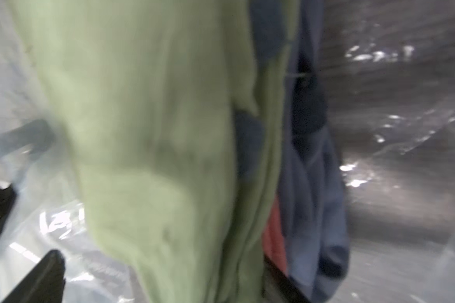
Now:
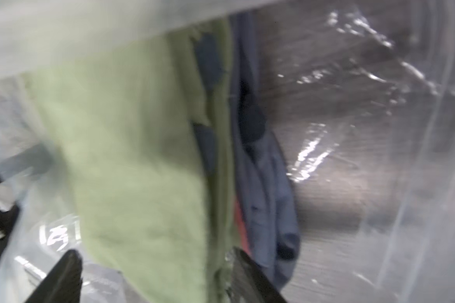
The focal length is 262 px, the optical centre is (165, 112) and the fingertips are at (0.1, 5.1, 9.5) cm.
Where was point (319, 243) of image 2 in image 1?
[369, 256]
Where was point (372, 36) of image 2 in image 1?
out of view
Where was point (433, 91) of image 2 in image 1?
out of view
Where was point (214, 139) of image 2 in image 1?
[260, 132]
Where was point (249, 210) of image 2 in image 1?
[291, 216]
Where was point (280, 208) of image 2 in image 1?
[327, 214]
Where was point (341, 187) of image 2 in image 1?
[413, 195]
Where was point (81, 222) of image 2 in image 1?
[86, 210]
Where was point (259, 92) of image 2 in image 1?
[319, 71]
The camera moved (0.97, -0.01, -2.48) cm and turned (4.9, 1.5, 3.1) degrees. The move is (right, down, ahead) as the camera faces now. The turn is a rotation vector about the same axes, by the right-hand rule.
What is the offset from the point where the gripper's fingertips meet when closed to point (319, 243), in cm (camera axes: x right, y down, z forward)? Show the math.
In image 1: (369, 256)
Lens distortion: small
With the camera's turn undone = (369, 256) rotated by (-4.9, -1.5, -3.1) degrees = (376, 272)
Parallax in x = 376 - 319 = 57 px
Pixels from centre = 376 - 165 = 211 px
Depth = (focal length · move right - pixels from centre · move ahead) / parallax = (262 · 0.97 - 211 · (-2.48)) / 57 = (254.14 - (-523.28)) / 57 = 777.42 / 57 = 13.6 cm
Right of the camera ≈ 8.0 cm
Down from the camera ≈ 6.4 cm
From the fingertips = (right, down, depth) - fingertips = (8.0, 6.4, 13.6) - (0.1, 5.1, 9.5) = (7.9, 1.3, 4.1) cm
Would closing now pinch that exact spot? no
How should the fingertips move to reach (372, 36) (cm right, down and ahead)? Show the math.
In image 1: out of view, so can't triangulate
Depth by eye ≈ 9.7 cm
Right of the camera ≈ 7.7 cm
Down from the camera ≈ -2.6 cm
From the fingertips = (right, down, depth) - fingertips = (7.7, -2.6, 9.7) - (0.1, 5.1, 9.5) = (7.6, -7.7, 0.2) cm
Would closing now pinch that exact spot? no
